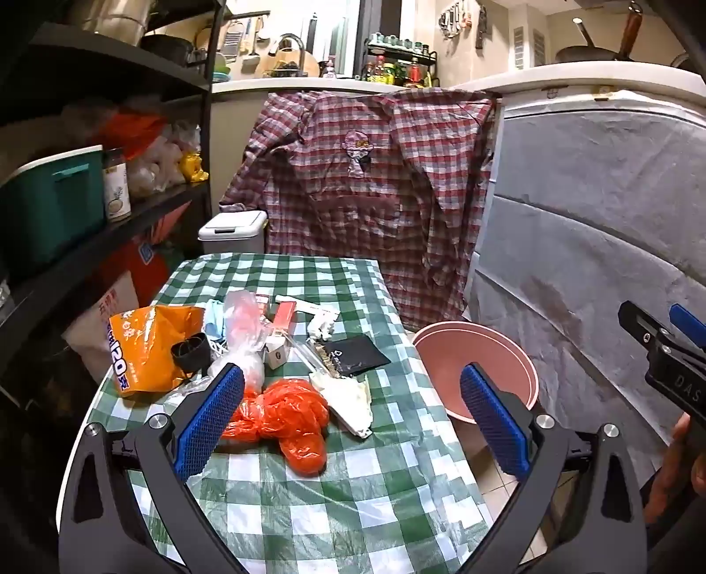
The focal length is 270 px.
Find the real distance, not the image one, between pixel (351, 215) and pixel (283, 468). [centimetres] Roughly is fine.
Approx. 77 centimetres.

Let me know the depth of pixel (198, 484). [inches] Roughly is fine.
Approx. 7 inches.

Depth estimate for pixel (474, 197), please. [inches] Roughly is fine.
Approx. 25 inches.

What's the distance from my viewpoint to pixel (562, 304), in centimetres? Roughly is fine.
Approx. 37 centimetres.

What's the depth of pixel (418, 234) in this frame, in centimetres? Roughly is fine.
Approx. 79 centimetres.

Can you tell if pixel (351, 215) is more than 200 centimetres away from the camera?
No.

